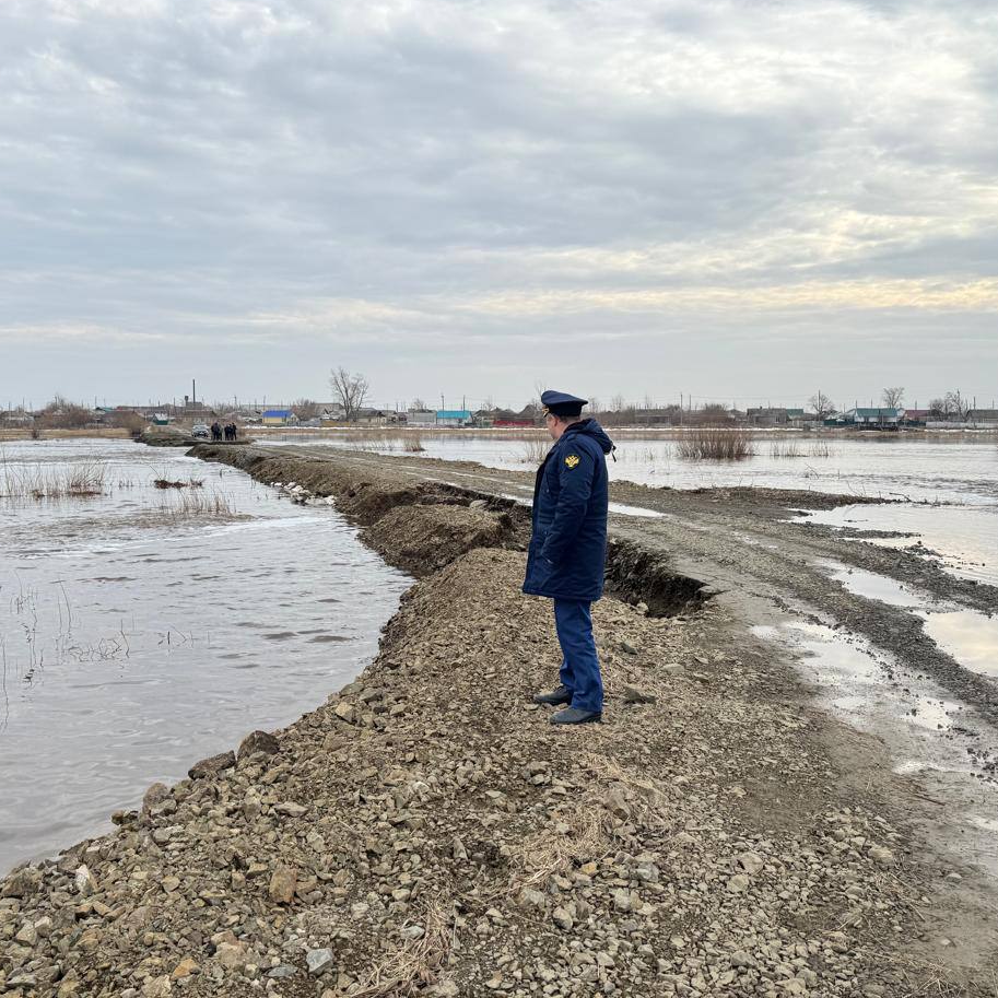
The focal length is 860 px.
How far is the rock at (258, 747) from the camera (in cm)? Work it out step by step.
Edges: (236, 749), (280, 741)
Actual size ≈ 30.0 cm
Size in pixels = √((280 - 236)² + (749 - 741)²) = 45 px
Distance = focal length × actual size / size in pixels = 860 × 30.0 / 45 = 573.3 cm
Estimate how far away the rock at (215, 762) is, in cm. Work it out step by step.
Edges: (188, 775), (236, 757)
Actual size ≈ 34.3 cm
Size in pixels = √((236 - 188)² + (775 - 757)²) = 51 px
Distance = focal length × actual size / size in pixels = 860 × 34.3 / 51 = 578.4 cm
